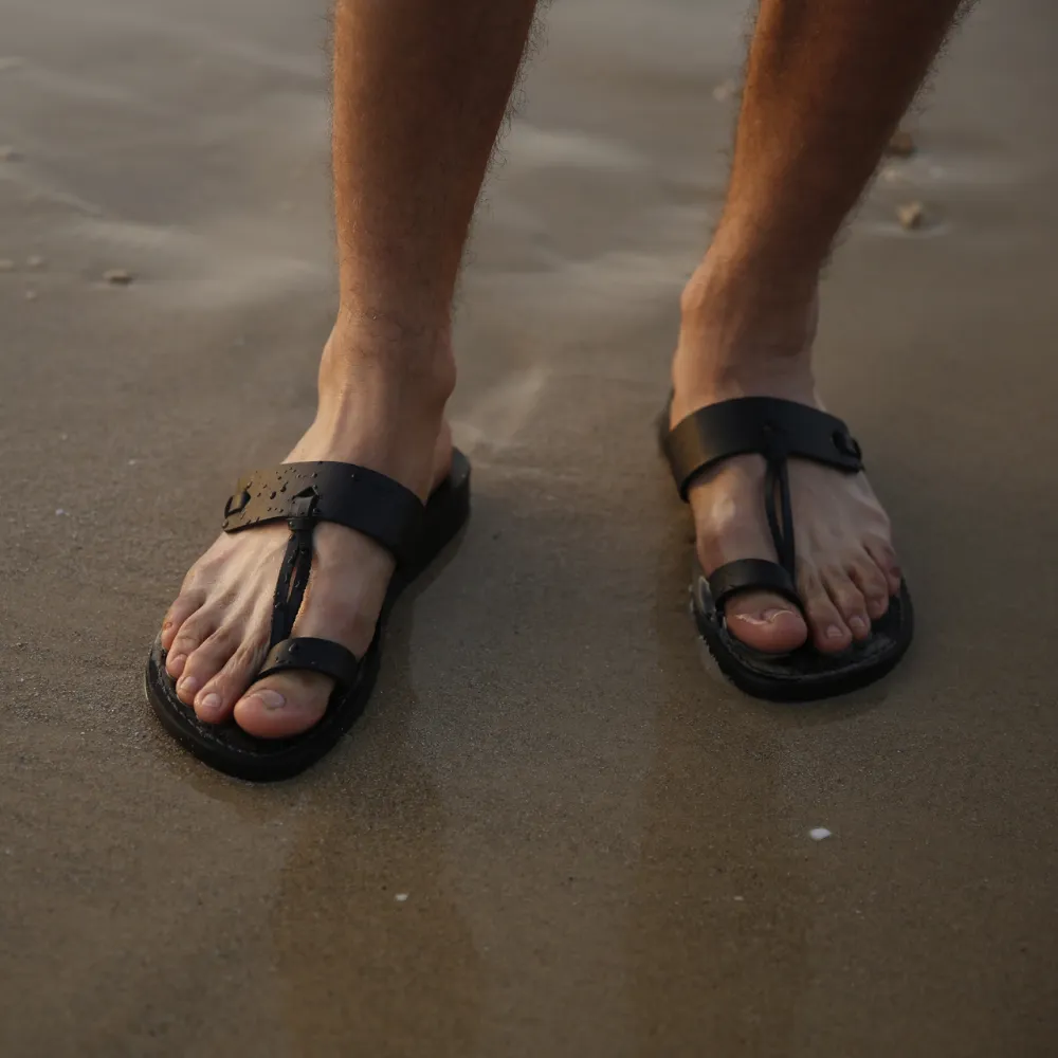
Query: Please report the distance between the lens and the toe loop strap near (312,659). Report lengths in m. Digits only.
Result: 0.831
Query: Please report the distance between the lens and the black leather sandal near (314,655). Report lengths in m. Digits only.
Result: 0.833
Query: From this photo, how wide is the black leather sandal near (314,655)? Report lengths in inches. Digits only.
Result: 3.8
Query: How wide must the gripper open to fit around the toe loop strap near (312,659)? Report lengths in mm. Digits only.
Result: 16
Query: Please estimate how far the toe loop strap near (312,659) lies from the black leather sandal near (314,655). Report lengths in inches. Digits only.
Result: 0.1
